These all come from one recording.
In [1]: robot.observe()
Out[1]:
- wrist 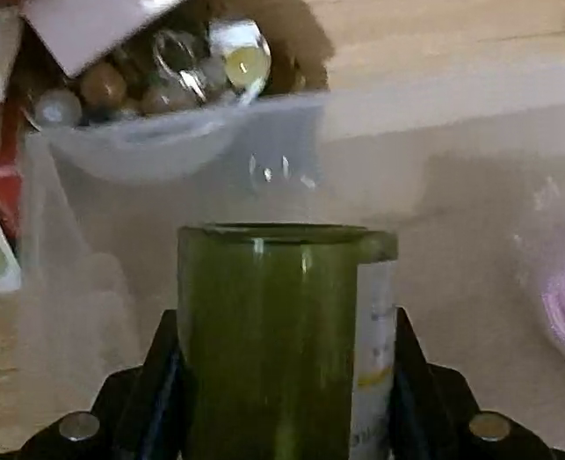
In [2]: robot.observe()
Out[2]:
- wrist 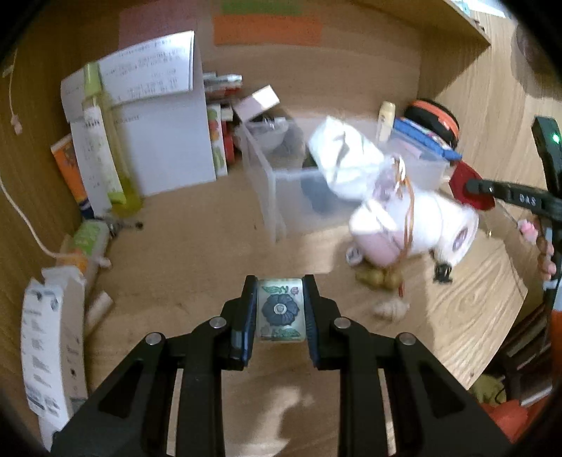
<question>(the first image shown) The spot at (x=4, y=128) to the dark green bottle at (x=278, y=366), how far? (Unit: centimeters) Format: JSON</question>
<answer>{"estimate_cm": 14.7}</answer>
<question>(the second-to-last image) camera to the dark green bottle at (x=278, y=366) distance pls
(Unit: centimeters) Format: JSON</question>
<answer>{"estimate_cm": 8.5}</answer>
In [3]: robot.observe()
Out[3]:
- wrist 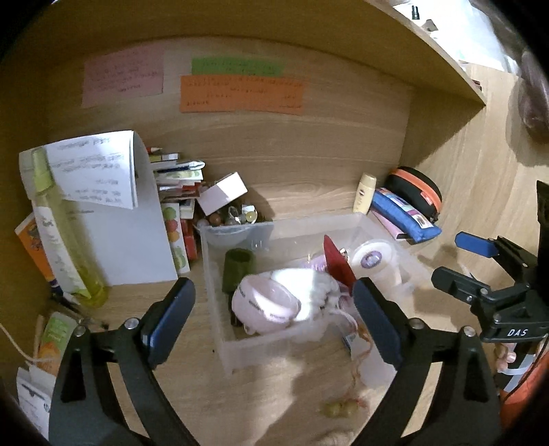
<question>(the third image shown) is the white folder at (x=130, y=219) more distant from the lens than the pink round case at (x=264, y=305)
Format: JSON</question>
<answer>{"estimate": true}</answer>
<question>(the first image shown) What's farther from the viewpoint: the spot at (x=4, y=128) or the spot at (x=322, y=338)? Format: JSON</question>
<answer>{"estimate": "spot at (x=4, y=128)"}</answer>
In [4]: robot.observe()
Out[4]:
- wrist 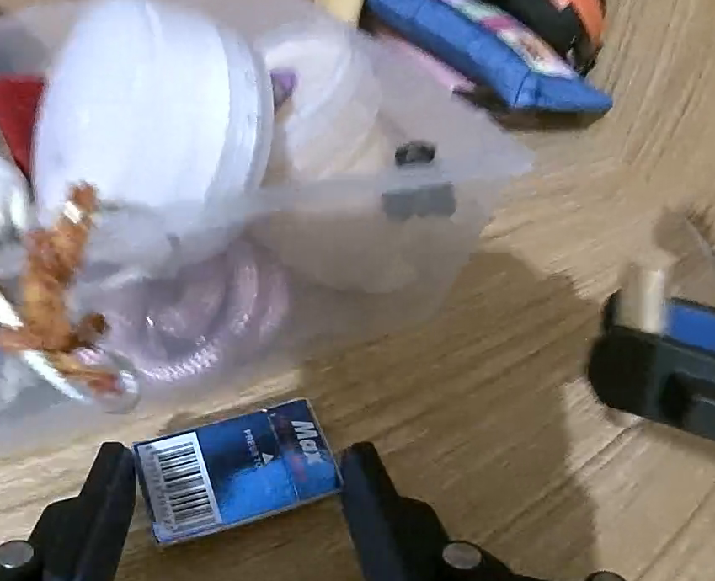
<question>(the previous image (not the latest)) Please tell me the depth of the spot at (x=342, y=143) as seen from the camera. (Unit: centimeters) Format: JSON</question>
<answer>{"estimate_cm": 40.8}</answer>
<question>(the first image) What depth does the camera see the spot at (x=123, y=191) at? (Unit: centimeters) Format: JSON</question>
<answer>{"estimate_cm": 16.7}</answer>
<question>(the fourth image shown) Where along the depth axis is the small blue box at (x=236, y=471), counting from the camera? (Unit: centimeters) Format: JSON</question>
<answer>{"estimate_cm": 11.6}</answer>
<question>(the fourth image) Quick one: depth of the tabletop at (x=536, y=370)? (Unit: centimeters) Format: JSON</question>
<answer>{"estimate_cm": 19.1}</answer>
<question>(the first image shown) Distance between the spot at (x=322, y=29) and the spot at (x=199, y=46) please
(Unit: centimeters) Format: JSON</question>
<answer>{"estimate_cm": 11.1}</answer>
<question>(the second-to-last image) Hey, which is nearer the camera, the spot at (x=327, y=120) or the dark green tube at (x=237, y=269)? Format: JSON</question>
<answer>{"estimate": "dark green tube at (x=237, y=269)"}</answer>
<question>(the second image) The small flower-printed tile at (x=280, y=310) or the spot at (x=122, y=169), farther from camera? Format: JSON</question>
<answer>{"estimate": "spot at (x=122, y=169)"}</answer>
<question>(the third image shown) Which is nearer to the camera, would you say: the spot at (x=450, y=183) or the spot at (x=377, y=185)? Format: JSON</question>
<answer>{"estimate": "spot at (x=450, y=183)"}</answer>
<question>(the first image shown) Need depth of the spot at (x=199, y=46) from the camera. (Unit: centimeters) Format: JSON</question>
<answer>{"estimate_cm": 20.8}</answer>
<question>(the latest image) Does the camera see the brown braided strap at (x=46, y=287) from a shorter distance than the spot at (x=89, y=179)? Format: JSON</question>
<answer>{"estimate": true}</answer>
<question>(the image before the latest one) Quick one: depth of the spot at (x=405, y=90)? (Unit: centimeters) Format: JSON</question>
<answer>{"estimate_cm": 37.7}</answer>
